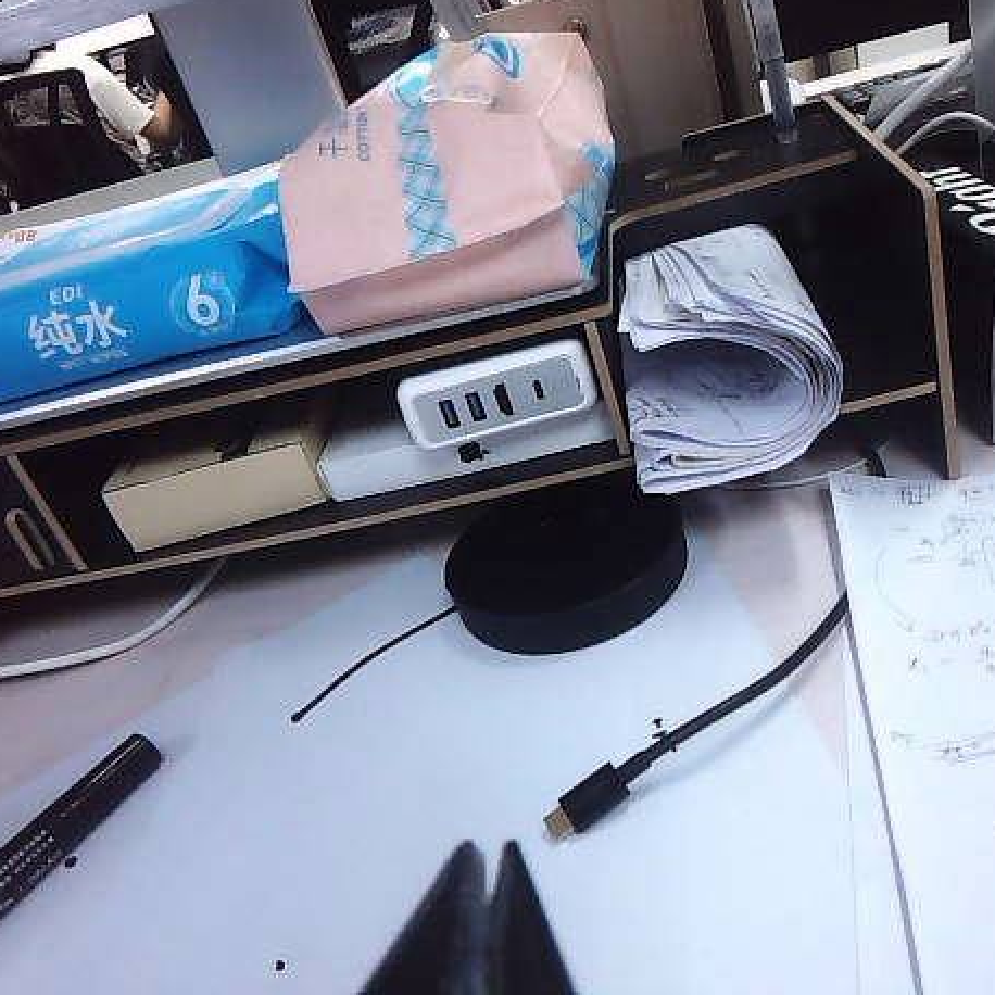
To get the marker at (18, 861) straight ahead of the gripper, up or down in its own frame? down
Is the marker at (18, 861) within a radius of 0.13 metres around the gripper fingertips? no
